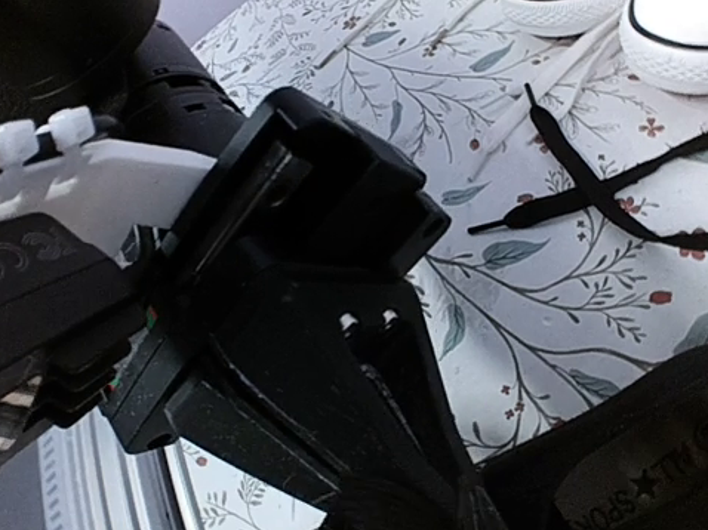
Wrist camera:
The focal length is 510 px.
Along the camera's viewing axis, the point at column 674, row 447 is 0.135 m out.
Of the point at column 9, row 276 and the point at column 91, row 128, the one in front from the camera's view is the point at column 9, row 276.
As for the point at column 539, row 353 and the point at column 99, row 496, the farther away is the point at column 99, row 496.
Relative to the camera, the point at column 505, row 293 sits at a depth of 0.216 m.
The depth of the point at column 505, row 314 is 0.212 m.
